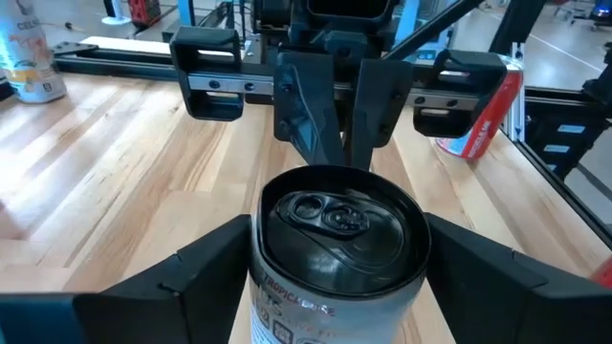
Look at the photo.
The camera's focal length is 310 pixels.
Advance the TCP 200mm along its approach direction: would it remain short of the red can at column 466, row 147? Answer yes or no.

yes

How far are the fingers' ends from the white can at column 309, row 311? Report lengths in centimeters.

About 3.4cm from the white can at column 309, row 311.

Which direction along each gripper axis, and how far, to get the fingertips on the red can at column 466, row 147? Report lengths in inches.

It's 7.5in right, 1.8in down and 11.2in forward.

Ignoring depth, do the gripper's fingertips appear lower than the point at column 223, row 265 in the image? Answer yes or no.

No.

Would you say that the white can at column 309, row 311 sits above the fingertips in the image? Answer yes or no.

No.

